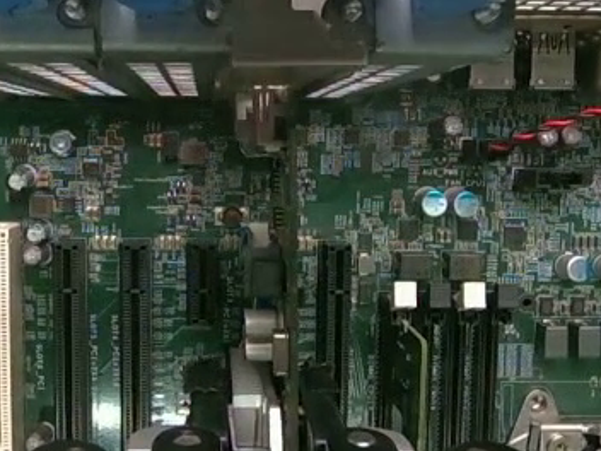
Q1. Now determine: the green motherboard seen at (499, 260) or the point at (169, 16), which is farther from the camera?
A1. The green motherboard seen at (499, 260).

Q2. Can you estimate how far the point at (103, 366) is from the green motherboard seen at (499, 260)? Give it in cm. Round it.
A2. 13cm.

Q3. what is distance between the point at (169, 16) and the point at (118, 322)
Give it in cm. Round it.
A3. 13cm.

